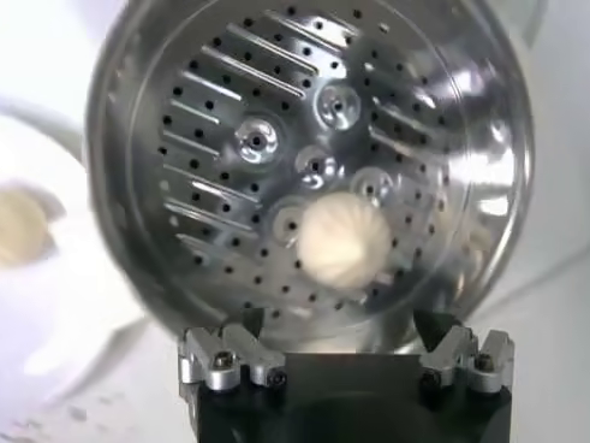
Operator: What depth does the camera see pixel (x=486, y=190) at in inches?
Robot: 12.5 inches
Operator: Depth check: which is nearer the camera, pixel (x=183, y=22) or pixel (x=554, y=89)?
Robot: Pixel (x=183, y=22)
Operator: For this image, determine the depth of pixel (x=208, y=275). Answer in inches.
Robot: 12.6 inches
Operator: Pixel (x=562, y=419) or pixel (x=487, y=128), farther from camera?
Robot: Pixel (x=562, y=419)
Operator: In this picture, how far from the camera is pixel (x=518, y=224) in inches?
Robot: 11.2 inches
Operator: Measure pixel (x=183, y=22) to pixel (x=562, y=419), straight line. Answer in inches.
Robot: 28.4 inches
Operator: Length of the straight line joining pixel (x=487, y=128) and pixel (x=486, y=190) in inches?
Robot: 2.0 inches
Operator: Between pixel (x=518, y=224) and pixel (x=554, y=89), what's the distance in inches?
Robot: 14.1 inches
